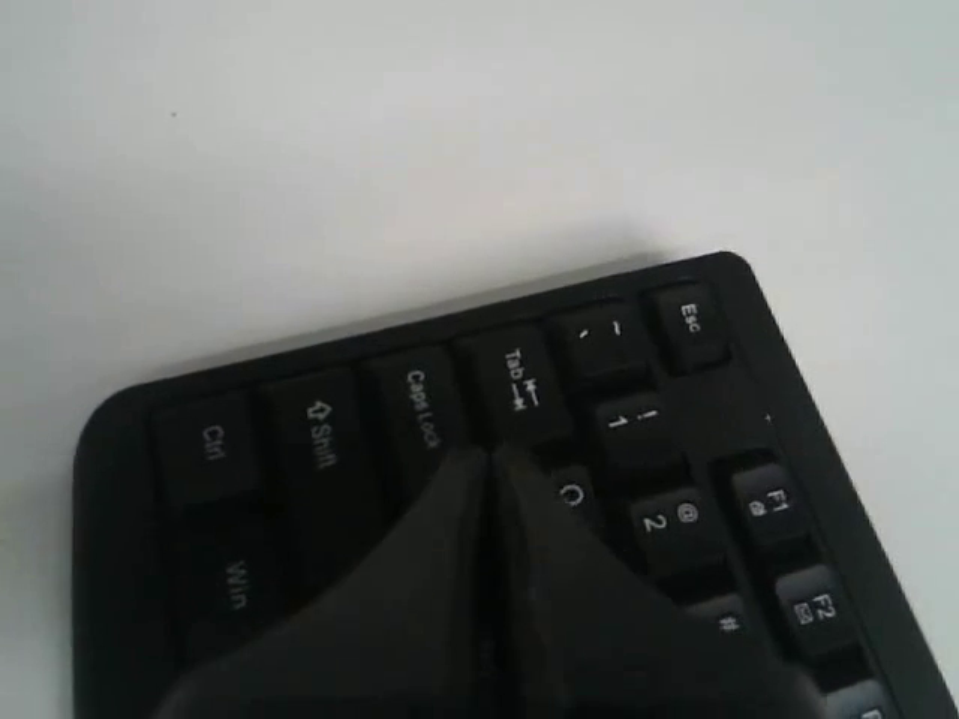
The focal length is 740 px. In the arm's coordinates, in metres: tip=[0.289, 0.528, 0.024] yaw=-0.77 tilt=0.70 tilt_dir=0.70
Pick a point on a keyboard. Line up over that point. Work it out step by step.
Keyboard: at (316, 435)
Going straight down, the gripper lands at: (470, 546)
Offset right in the picture: about -0.030 m
Offset up in the picture: about 0.018 m
Picture right, in the arm's axes = (cos(yaw), sin(yaw)) = (cos(-0.77), sin(-0.77)) = (0.718, -0.696)
Picture up, in the arm's axes = (-sin(yaw), cos(yaw)) = (0.696, 0.718)
Move = offset right * picture right + offset up * picture up = -0.030 * (0.718, -0.696) + 0.018 * (0.696, 0.718) = (-0.009, 0.034) m
Goal = tip + move = (0.289, 0.528) + (-0.009, 0.034) = (0.280, 0.562) m
Distance to move = sqrt((-0.009)^2 + 0.034^2) = 0.035 m
Lined up already (within 0.02 m)? 0.035 >= 0.02, so no
